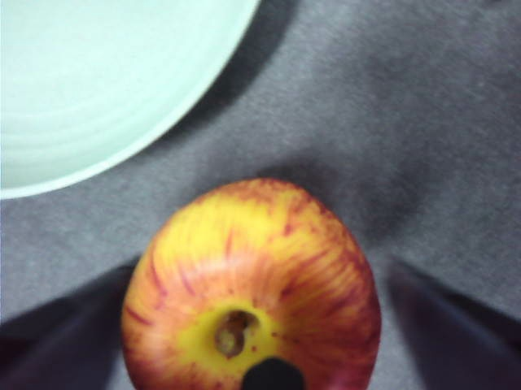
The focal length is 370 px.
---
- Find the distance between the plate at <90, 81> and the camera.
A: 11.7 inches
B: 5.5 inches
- B
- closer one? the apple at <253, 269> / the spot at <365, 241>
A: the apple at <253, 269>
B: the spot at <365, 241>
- A
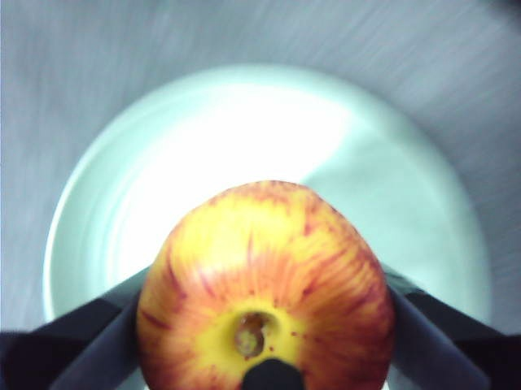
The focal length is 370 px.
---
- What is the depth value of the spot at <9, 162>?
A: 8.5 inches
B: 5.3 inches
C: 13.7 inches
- A
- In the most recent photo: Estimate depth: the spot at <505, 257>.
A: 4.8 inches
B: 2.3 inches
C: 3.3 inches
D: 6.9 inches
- D
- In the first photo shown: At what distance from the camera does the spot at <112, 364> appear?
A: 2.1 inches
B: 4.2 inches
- B
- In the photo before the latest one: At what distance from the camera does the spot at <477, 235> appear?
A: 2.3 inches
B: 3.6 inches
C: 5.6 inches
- C
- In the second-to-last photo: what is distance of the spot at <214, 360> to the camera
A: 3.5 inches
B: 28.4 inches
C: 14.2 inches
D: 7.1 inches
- A
